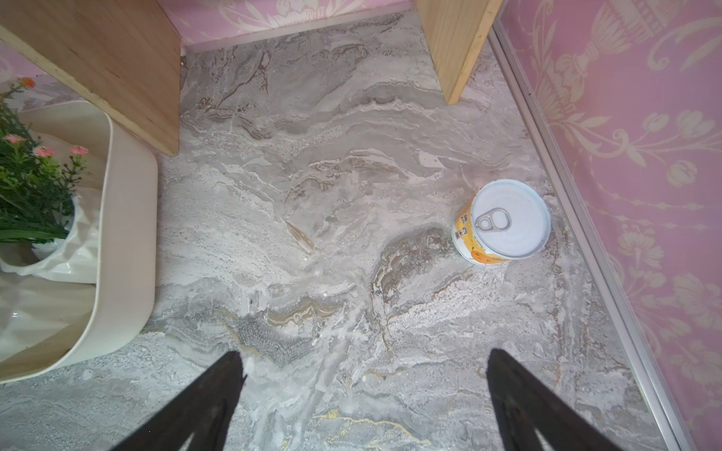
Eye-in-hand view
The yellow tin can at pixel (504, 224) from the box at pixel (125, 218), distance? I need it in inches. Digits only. 15.0
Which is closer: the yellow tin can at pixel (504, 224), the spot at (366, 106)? yellow tin can at pixel (504, 224)
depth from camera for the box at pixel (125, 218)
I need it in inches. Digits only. 10.3
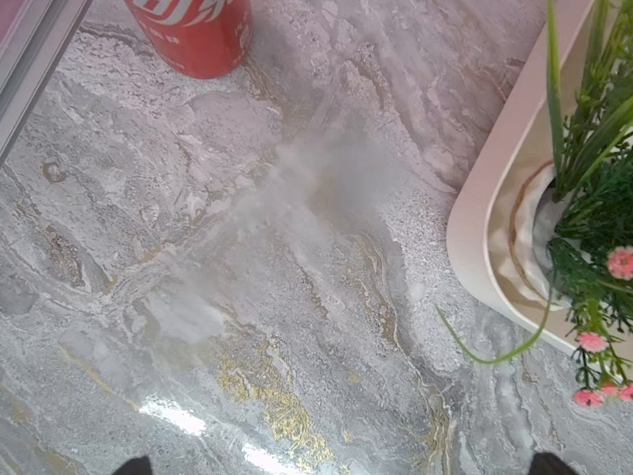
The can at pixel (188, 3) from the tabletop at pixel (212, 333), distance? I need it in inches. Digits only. 7.1
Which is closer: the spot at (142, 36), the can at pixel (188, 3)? can at pixel (188, 3)
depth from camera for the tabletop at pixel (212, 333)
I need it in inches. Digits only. 10.6
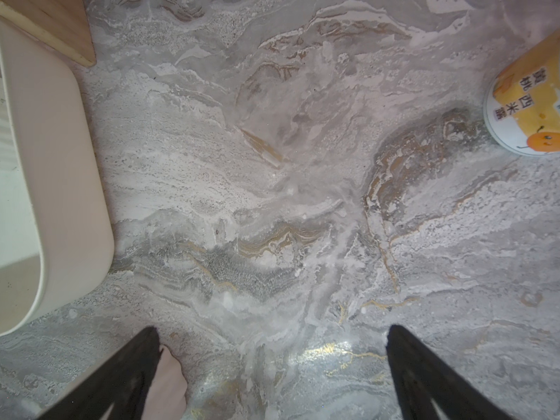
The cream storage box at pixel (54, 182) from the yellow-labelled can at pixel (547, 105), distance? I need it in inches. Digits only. 13.8
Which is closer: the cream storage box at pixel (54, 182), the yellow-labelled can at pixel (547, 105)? yellow-labelled can
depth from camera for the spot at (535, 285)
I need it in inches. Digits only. 7.6
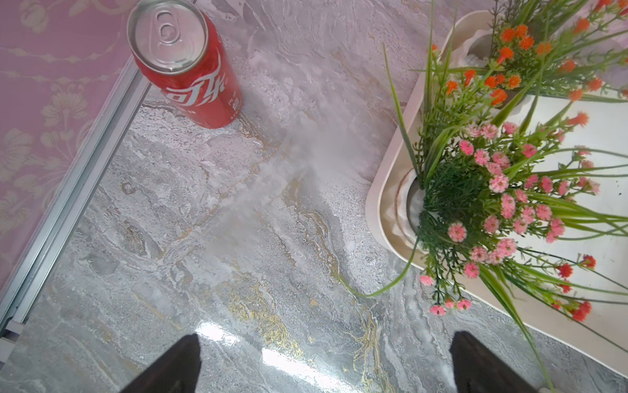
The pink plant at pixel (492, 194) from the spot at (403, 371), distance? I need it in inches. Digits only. 9.7
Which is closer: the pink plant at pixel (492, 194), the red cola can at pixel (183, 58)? pink plant
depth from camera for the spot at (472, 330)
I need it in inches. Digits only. 12.4
